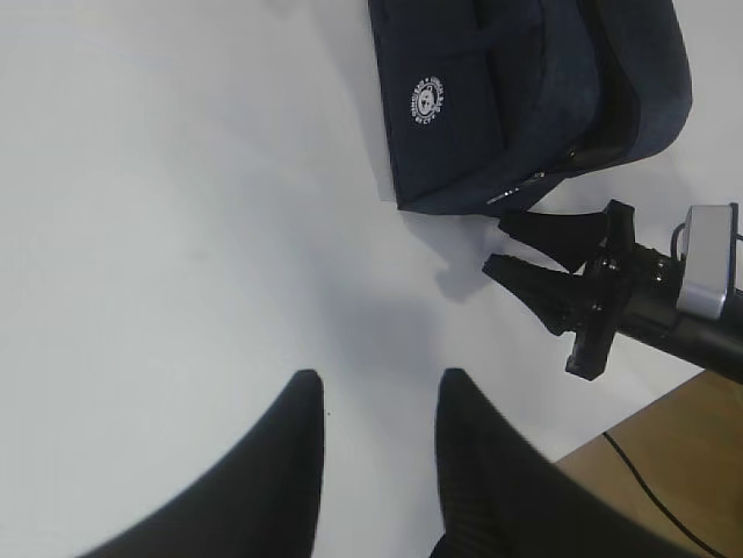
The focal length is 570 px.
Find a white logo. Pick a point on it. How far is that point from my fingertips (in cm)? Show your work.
Where the fingertips would meet: pixel (384, 429), depth ≈ 12.0 cm
White logo: pixel (426, 101), depth ≈ 40.1 cm
Ahead = object depth - fingertip depth = 40.1 - 12.0 = 28.1 cm
Right of the fingertips ≈ 3.6 cm
Down from the fingertips ≈ -14.6 cm
Straight-line distance = √(ahead² + right² + down²) = √(28.1² + 3.6² + (-14.6)²) = 31.9 cm
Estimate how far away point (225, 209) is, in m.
0.44
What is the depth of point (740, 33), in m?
0.63
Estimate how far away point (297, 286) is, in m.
0.44
